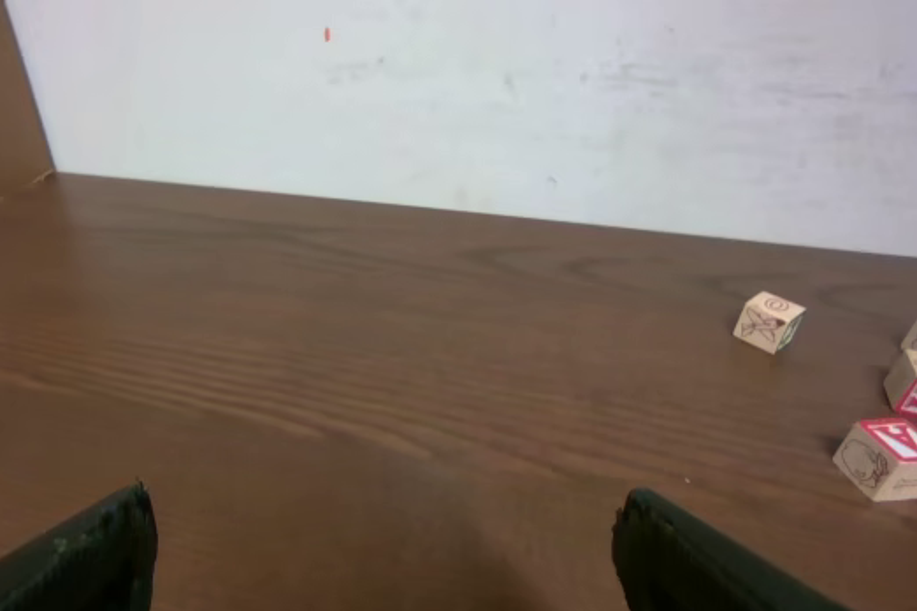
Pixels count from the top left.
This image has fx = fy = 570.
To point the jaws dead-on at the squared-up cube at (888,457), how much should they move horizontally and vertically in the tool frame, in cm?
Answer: right by 25.3 centimetres, down by 11.6 centimetres
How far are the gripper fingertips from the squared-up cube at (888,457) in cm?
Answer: 31.8 centimetres
